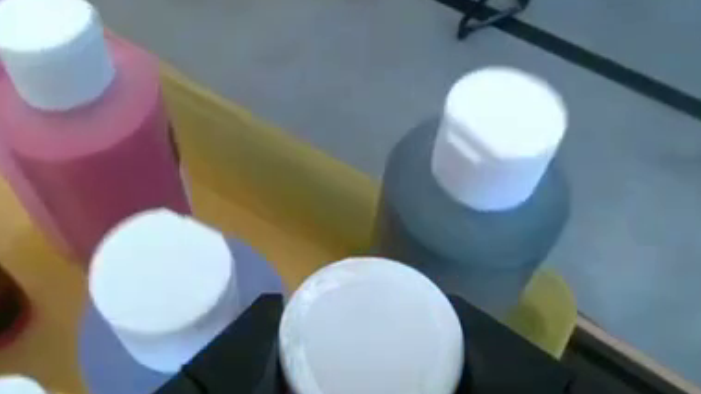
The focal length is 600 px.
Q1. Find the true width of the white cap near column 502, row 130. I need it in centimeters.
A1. 2.7 cm.

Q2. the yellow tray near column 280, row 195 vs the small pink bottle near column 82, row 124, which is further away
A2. The yellow tray.

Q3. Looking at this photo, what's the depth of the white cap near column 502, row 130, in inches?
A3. 5.3 in.

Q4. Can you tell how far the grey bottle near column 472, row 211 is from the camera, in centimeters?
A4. 14.7 cm.

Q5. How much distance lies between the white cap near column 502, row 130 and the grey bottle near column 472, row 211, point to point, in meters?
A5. 0.022 m.

